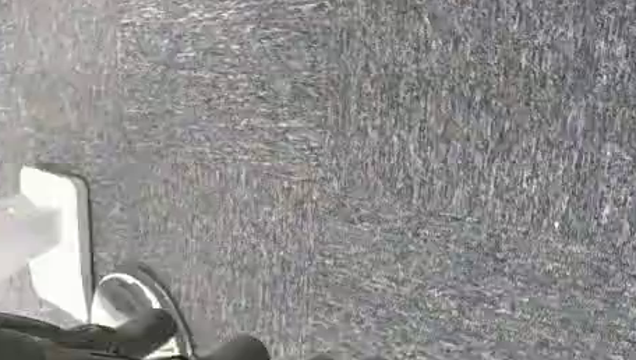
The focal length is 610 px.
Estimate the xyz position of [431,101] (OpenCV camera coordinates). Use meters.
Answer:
(0.119, -0.084, 0.677)

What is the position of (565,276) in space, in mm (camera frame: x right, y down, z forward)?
(237, 95, 614)

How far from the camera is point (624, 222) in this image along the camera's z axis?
0.577 m

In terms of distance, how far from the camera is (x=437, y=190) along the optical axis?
0.688m

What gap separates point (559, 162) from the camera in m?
0.604

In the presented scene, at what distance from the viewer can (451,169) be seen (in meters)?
0.674

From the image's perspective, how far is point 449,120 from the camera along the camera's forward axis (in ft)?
2.192

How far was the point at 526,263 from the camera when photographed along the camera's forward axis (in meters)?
0.635

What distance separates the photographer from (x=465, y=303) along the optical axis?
68.2cm

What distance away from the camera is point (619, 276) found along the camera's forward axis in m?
0.584

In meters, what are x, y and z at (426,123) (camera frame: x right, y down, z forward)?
(0.115, -0.061, 0.686)

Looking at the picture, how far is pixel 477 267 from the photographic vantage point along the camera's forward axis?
668 mm
